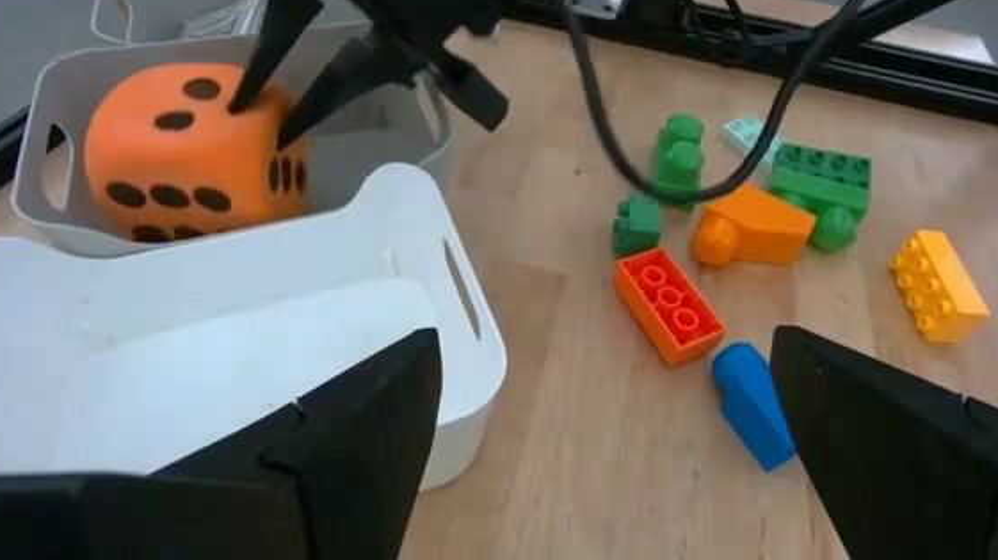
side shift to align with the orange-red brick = 0.054 metres right.
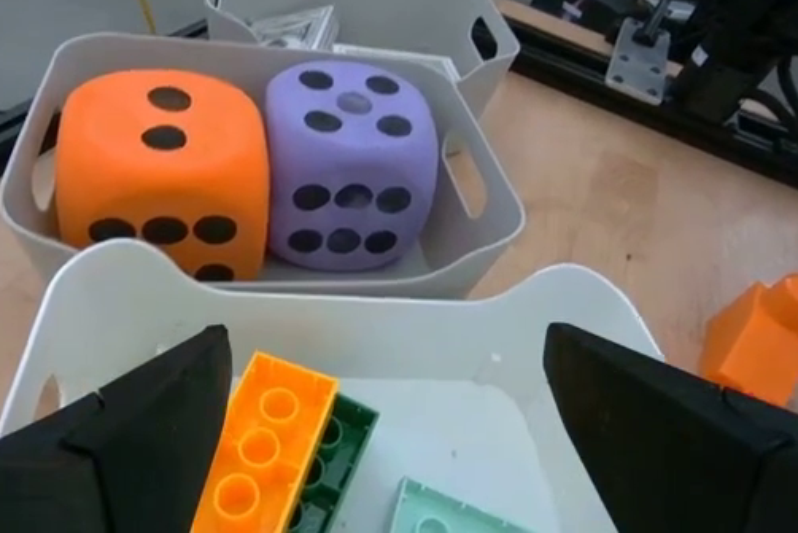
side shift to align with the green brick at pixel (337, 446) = 0.010 metres left.
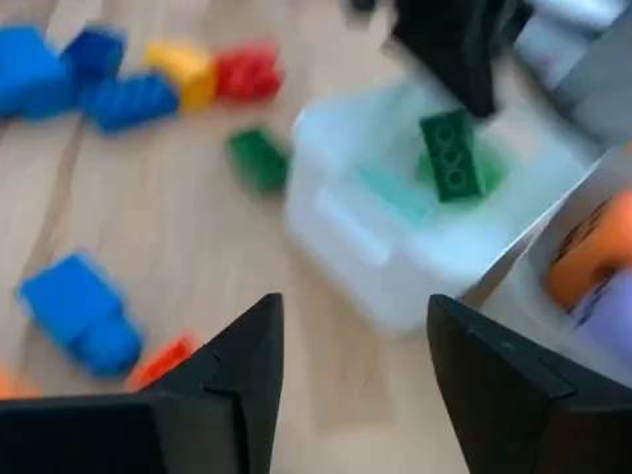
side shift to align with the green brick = 0.083 metres right.
